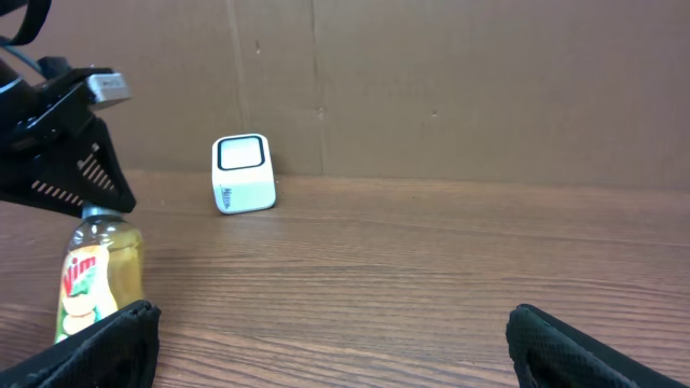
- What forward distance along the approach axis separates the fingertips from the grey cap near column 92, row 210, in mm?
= 176
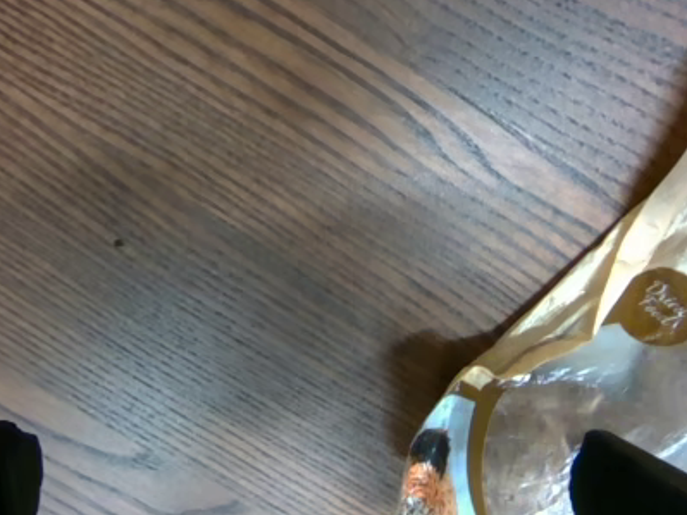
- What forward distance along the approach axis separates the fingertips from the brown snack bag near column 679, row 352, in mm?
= 60
